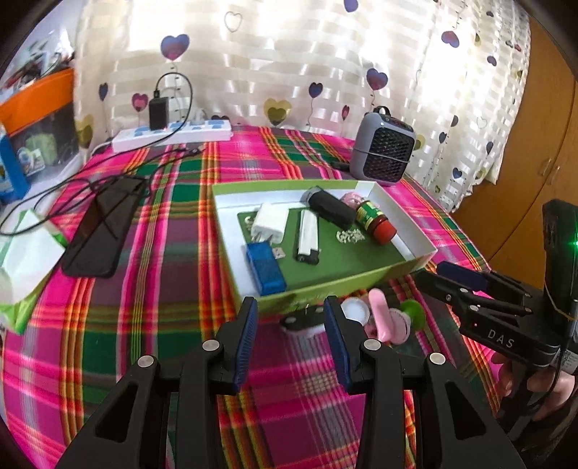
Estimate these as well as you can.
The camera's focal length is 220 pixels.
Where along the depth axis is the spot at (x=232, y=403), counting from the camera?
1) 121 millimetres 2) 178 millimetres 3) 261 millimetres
1

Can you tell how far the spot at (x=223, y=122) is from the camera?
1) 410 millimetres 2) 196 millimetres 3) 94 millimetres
1

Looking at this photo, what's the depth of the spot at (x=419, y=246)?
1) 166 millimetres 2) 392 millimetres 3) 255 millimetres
3

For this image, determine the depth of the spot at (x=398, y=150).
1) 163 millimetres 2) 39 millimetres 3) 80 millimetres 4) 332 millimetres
4

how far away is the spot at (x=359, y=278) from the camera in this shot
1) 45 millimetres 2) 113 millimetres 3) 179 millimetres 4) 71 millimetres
3

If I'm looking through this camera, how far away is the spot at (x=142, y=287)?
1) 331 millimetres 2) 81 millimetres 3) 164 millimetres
3

